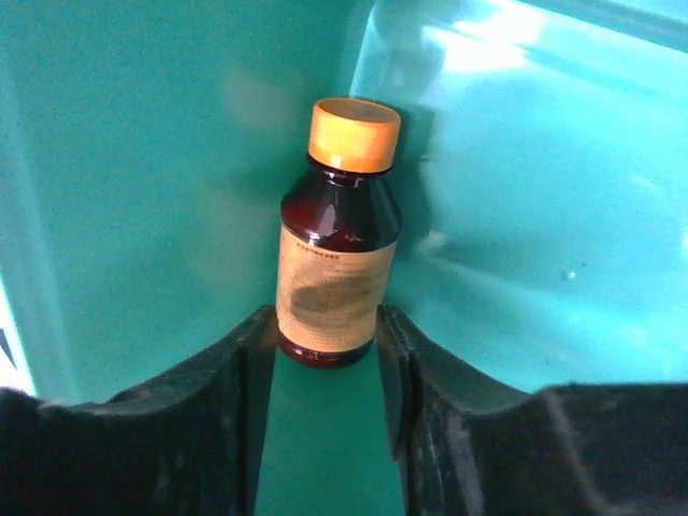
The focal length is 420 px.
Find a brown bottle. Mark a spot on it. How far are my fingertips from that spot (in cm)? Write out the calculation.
Where the fingertips would meet: pixel (326, 312), depth ~ 14.9 cm
Brown bottle: pixel (340, 212), depth ~ 13.2 cm
Ahead = object depth - fingertip depth = 13.2 - 14.9 = -1.7 cm
Right of the fingertips ~ 0.5 cm
Down from the fingertips ~ -3.3 cm
Distance = sqrt(ahead**2 + right**2 + down**2) = sqrt((-1.7)**2 + 0.5**2 + (-3.3)**2) = 3.7 cm
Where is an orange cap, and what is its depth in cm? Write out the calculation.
Pixel: (355, 133)
Edges: (312, 127), (395, 143)
Span in the image = sqrt((395 - 312)**2 + (143 - 127)**2) = 85 px
Physical span ~ 2.5 cm
Depth = focal length * physical span / span in the image = 420 * 2.5 / 85 = 12.4 cm
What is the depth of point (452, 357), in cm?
9.5
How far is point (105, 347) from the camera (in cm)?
11.3
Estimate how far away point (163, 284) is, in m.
0.119
